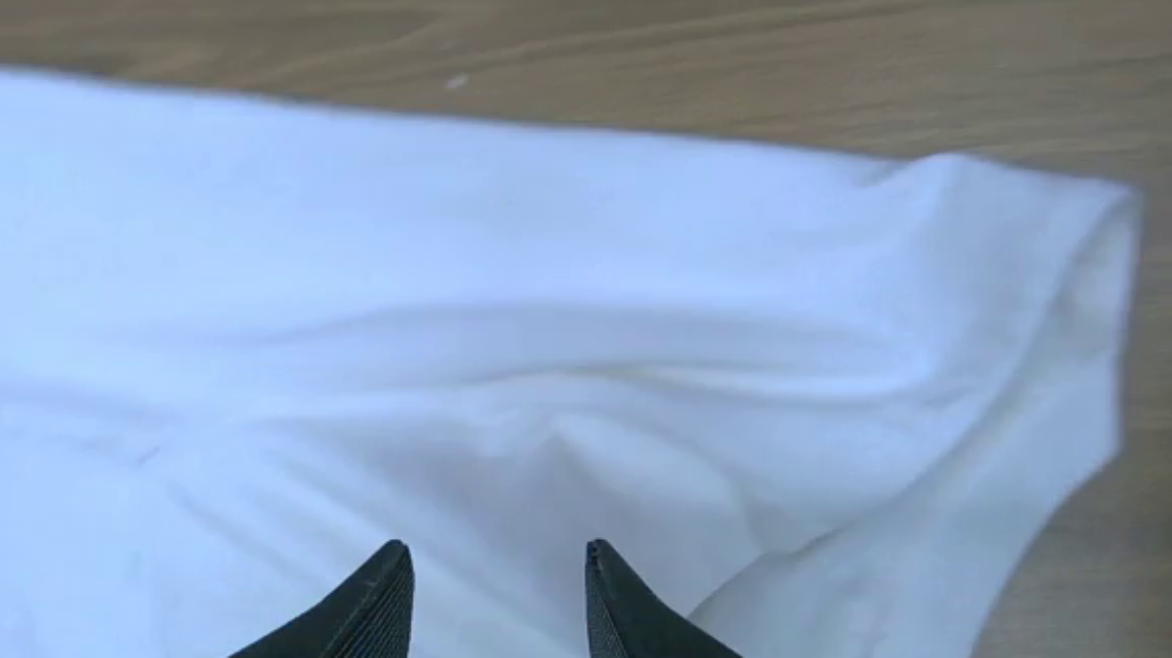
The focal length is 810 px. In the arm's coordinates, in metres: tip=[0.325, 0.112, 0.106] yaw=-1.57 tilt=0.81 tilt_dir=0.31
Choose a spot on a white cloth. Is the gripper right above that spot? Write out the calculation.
White cloth: at (201, 346)
Spot straight below the gripper: (599, 486)
Error right in the picture ≈ -0.134 m
Error up in the picture ≈ 0.043 m
Picture right, in the arm's axes = (cos(yaw), sin(yaw)) = (cos(-1.57), sin(-1.57)) = (0.001, -1.000)
Picture up, in the arm's axes = (-sin(yaw), cos(yaw)) = (1.000, 0.001)
Move = error right × picture right + error up × picture up = -0.134 × (0.001, -1.000) + 0.043 × (1.000, 0.001) = (0.043, 0.134) m
Goal = tip + move = (0.325, 0.112) + (0.043, 0.134) = (0.368, 0.246) m
Distance to move = √(0.043² + 0.134²) = 0.141 m
Lined up (within 0.02 m)? 0.141 ≥ 0.02, so no
